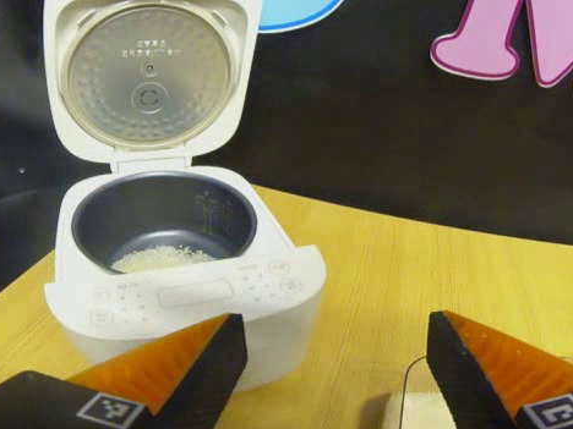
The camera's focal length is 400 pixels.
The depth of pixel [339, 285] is 55 cm.
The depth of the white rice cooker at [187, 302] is 27 cm.
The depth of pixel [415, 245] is 65 cm.
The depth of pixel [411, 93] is 48 cm.
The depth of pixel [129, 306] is 26 cm.
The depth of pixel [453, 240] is 66 cm.
